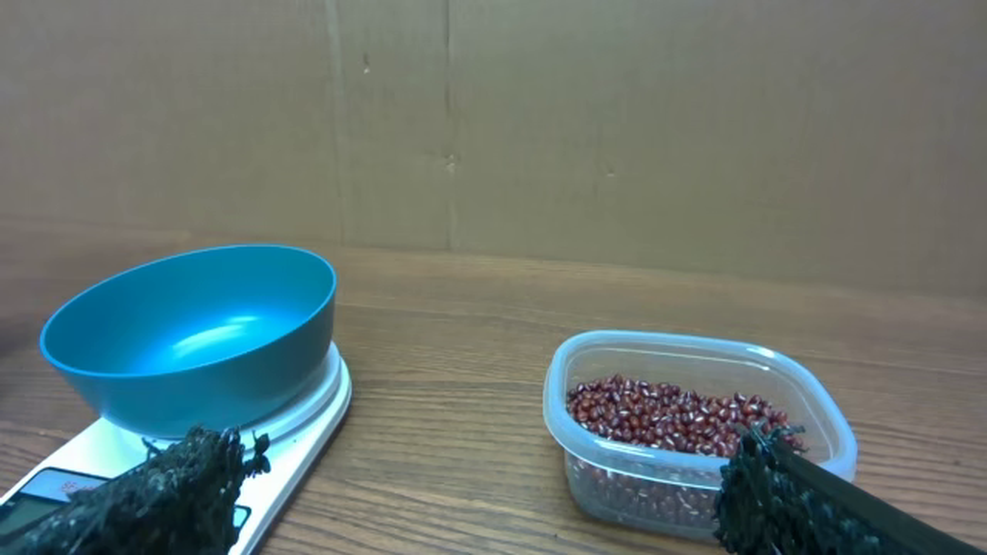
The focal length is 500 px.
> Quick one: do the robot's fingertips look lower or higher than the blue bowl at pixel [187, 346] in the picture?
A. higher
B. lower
B. lower
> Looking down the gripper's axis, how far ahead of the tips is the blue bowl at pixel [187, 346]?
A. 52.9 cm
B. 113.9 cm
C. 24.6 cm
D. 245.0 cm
C. 24.6 cm
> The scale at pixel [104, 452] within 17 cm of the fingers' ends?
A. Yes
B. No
B. No
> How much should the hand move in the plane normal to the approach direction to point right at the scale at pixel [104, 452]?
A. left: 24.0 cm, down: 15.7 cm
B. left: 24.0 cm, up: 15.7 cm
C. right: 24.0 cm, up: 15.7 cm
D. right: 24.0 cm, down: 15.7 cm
A. left: 24.0 cm, down: 15.7 cm
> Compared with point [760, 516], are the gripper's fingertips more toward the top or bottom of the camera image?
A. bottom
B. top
B. top
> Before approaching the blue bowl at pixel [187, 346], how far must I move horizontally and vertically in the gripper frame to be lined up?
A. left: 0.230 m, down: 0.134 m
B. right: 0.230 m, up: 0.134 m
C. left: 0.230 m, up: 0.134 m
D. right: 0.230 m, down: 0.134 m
A. left: 0.230 m, down: 0.134 m
